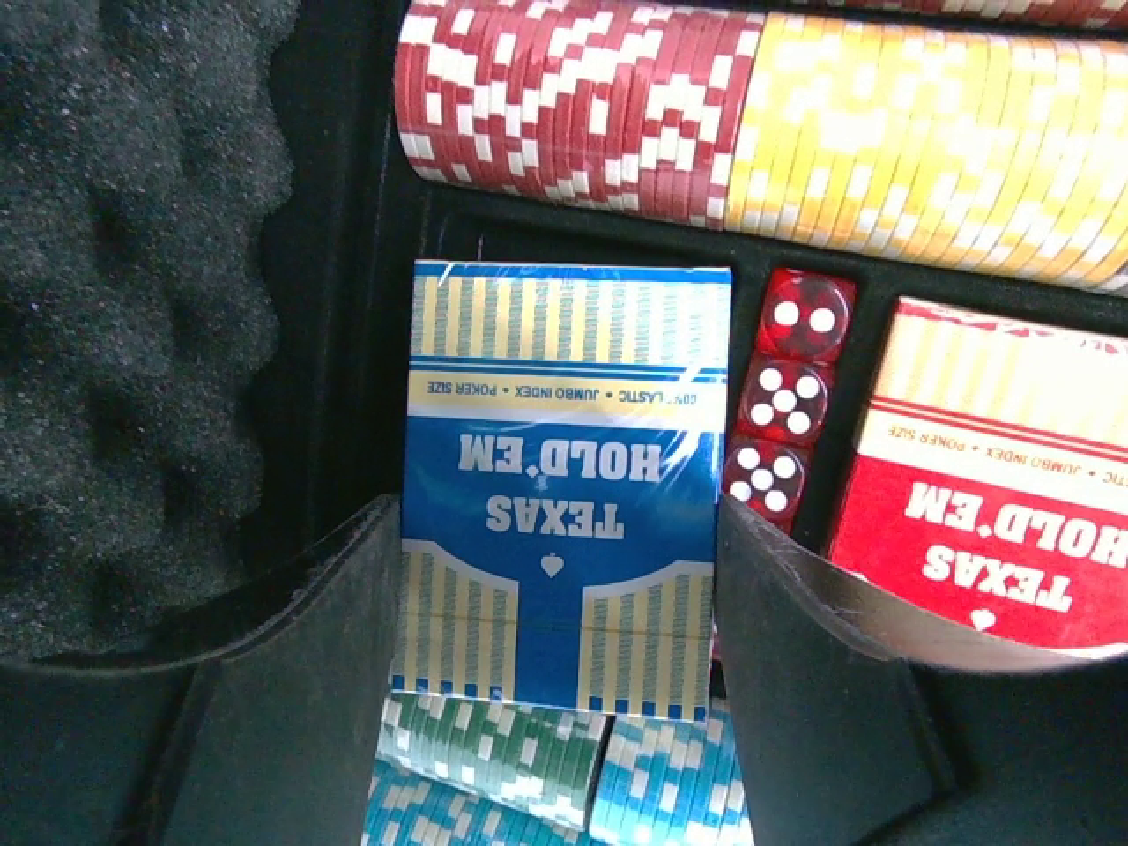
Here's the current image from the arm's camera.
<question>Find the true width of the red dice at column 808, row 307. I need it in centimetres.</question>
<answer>1.7 centimetres.</answer>
